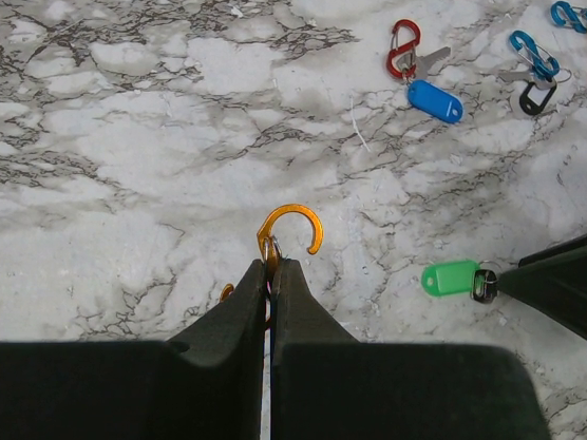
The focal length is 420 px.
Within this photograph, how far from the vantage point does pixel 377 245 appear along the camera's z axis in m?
0.282

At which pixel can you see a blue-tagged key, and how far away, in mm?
[435, 100], 312 mm

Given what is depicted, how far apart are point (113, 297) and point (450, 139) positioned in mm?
258

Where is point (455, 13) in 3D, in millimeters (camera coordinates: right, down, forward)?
(135, -172, 340)

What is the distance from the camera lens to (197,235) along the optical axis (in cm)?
25.2

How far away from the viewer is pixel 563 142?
345 millimetres

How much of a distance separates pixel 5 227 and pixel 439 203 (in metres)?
0.276

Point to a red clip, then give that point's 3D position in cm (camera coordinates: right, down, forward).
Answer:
[403, 49], at (8.4, -13.0, 31.2)

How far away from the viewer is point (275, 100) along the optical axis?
282 millimetres

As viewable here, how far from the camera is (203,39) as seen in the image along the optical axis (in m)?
0.276

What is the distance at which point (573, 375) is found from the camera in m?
0.306

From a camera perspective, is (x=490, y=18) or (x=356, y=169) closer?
(x=356, y=169)

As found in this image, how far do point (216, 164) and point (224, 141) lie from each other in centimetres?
1.6

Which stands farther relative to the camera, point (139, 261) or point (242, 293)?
point (139, 261)

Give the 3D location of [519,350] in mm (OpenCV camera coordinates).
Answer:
(164, 95, 297)

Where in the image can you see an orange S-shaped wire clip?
(317, 230)

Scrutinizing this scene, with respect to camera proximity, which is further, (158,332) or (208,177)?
(208,177)

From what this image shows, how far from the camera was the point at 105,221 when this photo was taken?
0.785 feet

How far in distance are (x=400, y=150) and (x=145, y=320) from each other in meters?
0.206

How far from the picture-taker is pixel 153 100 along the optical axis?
26.0 centimetres
